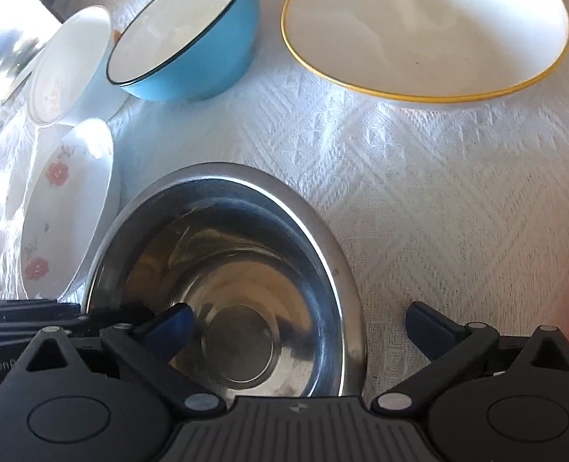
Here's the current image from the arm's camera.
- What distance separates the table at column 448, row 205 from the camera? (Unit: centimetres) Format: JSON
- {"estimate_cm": 15.3}
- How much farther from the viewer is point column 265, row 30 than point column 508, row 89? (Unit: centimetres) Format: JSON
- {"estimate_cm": 15.8}
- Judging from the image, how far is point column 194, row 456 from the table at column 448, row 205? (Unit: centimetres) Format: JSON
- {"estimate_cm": 15.6}
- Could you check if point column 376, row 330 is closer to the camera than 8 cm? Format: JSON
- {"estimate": false}
